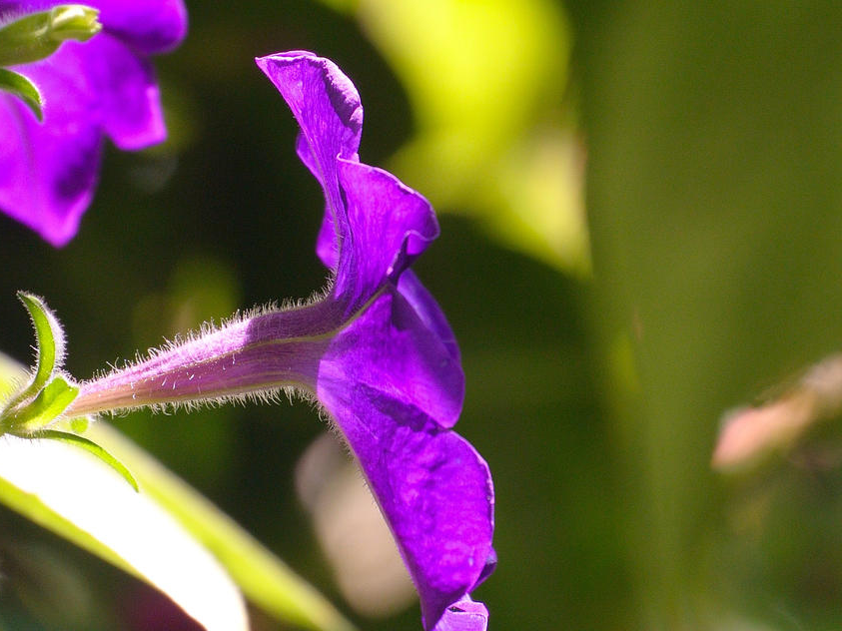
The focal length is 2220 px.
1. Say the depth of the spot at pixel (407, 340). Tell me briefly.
That's 0.210 m.
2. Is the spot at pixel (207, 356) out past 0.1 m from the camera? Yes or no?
Yes.
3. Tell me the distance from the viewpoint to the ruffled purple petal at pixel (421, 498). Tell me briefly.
Maybe 0.209 m.
